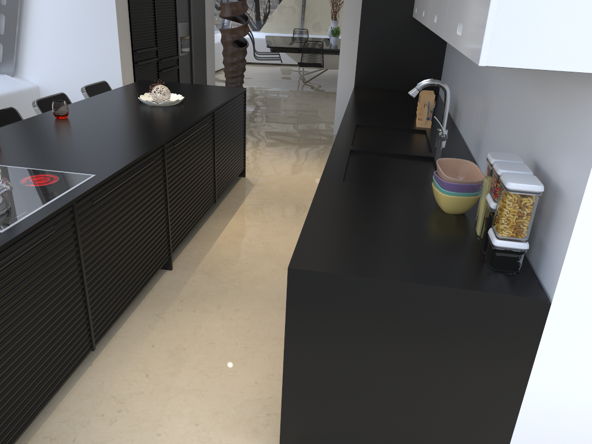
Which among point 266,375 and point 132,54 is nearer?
point 266,375

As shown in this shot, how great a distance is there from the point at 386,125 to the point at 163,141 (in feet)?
5.08

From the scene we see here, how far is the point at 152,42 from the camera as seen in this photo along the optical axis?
5860 millimetres

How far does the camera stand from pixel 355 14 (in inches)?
240

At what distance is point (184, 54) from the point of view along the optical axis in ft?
22.1

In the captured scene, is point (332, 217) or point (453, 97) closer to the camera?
point (332, 217)

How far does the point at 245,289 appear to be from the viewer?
313 cm

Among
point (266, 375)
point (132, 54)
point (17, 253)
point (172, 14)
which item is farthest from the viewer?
point (172, 14)

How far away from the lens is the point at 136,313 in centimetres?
286

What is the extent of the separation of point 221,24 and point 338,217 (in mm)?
11744

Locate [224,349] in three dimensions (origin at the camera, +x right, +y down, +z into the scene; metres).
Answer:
(-0.36, 0.65, 2.60)

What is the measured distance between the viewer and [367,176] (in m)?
2.61

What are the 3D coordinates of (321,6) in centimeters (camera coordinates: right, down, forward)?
(61, -524, 1247)

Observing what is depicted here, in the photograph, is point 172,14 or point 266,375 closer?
point 266,375

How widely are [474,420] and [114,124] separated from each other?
2.64 metres

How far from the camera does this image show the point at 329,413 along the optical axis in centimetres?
188

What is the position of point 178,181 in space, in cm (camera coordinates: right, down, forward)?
(-74, -26, 326)

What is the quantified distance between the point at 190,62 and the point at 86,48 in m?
1.93

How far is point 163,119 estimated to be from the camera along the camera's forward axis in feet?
11.2

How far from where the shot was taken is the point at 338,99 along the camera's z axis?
6.51m

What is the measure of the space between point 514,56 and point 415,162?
1566 millimetres

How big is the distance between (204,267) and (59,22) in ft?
11.4

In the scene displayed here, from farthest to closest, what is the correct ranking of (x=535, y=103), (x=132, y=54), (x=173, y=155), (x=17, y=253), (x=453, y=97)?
(x=132, y=54) > (x=453, y=97) > (x=173, y=155) > (x=535, y=103) > (x=17, y=253)
